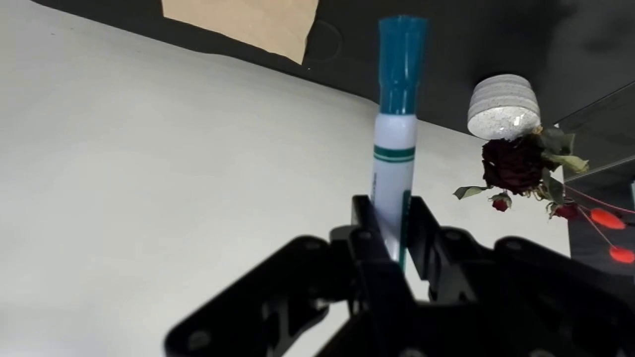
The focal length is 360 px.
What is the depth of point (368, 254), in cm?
11.5
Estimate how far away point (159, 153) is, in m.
0.547
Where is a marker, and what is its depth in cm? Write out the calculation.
Pixel: (402, 29)
Endpoints: (374, 139), (415, 143)
Size in pixels = √((415 - 374)² + (143 - 139)²) = 41 px
Physical size ≈ 1.6 cm
Depth = focal length · physical size / size in pixels = 360 · 1.6 / 41 = 14.0 cm
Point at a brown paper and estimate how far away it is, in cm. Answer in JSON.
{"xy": [268, 24], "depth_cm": 39.9}
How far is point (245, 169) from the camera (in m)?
0.572
